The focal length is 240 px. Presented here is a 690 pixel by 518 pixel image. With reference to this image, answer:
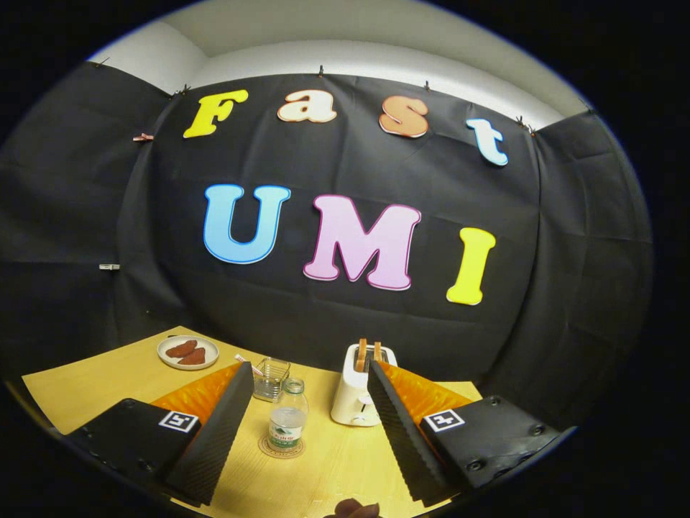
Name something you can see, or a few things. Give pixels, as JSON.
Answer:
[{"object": "wooden table", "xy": [106, 388]}]

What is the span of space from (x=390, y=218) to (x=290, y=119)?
0.600 metres

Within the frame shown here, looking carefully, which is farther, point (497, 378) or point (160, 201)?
point (160, 201)

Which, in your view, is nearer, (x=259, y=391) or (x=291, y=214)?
(x=259, y=391)

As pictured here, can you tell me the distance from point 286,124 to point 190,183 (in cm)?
47.8

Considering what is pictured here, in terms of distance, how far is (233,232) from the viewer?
764 millimetres

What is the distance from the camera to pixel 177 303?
808 mm

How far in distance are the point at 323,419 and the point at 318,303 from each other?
1.394 ft

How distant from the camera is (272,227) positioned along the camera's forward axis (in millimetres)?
753

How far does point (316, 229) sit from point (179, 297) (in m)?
0.677

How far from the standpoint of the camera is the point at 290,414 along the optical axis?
273 mm

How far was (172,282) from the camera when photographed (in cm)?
79.7

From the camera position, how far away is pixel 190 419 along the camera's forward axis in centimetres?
5.4

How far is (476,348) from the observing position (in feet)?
2.393

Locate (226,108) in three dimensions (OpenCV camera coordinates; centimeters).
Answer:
(-51.3, -82.5, 77.8)

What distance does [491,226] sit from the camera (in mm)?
721

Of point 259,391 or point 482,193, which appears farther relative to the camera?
point 482,193

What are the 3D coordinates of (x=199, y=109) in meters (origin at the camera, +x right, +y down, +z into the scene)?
(-0.690, -0.891, 0.782)
